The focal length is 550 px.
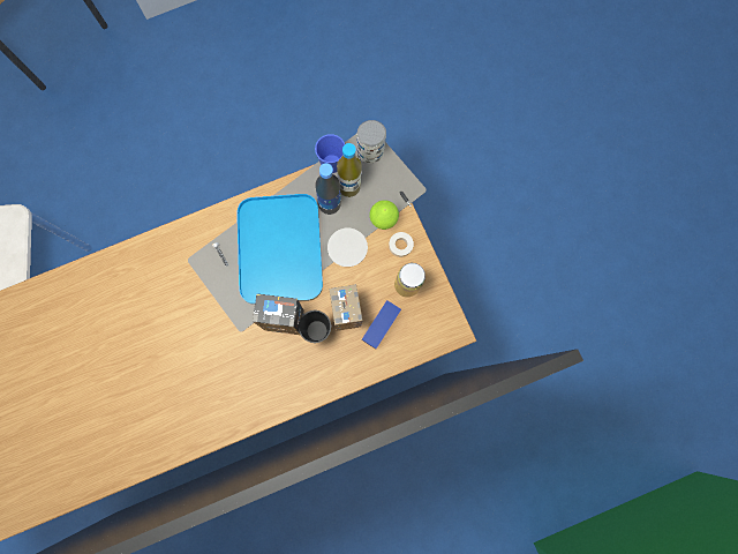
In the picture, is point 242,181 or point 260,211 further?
point 242,181

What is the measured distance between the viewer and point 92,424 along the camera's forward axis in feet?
4.36

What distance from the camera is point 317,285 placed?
1.41 metres

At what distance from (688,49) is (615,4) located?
1.160ft

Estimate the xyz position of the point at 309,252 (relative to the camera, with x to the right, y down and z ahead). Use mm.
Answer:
(-156, -65, 1431)

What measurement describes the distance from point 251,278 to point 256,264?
0.126 ft

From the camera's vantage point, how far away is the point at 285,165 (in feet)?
7.31

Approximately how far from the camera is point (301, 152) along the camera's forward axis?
224.3 cm

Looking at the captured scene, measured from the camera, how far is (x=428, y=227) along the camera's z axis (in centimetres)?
219.5

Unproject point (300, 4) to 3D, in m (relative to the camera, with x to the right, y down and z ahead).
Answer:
(-0.300, -1.189, 2.383)

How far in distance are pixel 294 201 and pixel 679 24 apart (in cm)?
196.6

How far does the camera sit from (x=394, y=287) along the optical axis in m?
1.43

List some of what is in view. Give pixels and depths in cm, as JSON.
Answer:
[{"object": "bottle", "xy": [328, 191], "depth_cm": 130.4}, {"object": "jar", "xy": [409, 279], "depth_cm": 130.3}, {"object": "box", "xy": [277, 314], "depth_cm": 121.0}, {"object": "coaster", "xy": [347, 247], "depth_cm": 143.6}]

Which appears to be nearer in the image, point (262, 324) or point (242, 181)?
point (262, 324)

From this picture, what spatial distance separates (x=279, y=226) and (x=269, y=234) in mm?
35

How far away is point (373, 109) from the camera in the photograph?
7.520ft

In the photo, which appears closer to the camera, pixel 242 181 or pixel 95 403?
pixel 95 403

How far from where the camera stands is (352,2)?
7.845 ft
